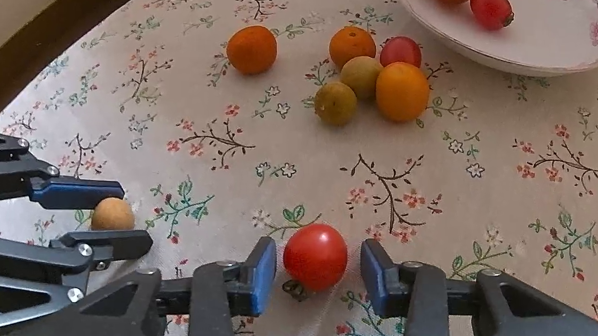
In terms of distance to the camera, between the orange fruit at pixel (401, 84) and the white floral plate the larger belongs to the white floral plate.
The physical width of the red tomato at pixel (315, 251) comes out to 25 mm.
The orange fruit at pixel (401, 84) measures 30 mm across.
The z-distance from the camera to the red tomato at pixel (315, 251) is 130 mm.
